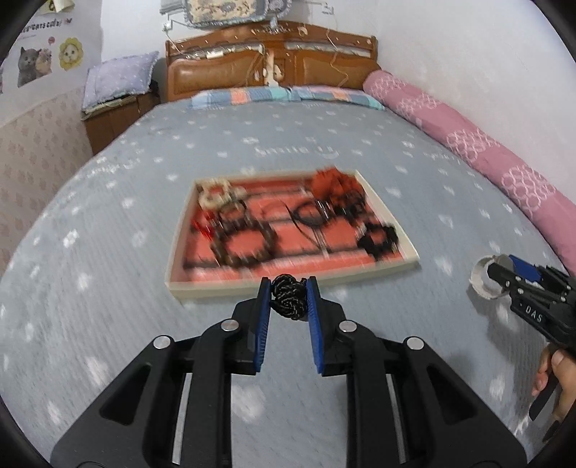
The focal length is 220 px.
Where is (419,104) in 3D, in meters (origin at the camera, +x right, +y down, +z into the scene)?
(0.785, -0.742, 1.000)

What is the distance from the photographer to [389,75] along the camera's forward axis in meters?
1.266

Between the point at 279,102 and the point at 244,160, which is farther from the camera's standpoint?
the point at 279,102

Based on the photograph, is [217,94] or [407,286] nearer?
[407,286]

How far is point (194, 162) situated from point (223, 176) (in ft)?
0.439

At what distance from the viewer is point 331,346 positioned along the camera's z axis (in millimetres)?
70

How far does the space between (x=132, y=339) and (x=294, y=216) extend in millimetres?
303

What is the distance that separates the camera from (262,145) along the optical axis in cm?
62.2

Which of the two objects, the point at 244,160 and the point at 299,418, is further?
the point at 244,160

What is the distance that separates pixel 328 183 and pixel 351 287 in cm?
18.4

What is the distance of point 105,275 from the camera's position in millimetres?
254

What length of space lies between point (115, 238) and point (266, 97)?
1.208 metres

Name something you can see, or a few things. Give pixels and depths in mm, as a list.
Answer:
- jewelry tray [291,259]: 304 mm
- grey bedspread [108,324]: 199 mm

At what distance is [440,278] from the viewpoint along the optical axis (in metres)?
0.280

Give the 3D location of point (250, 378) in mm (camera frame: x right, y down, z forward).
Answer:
(-38, 150, 186)

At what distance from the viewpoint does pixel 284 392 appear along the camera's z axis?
0.581ft

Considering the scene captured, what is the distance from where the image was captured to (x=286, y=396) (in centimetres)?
17.4

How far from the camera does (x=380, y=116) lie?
3.509 ft
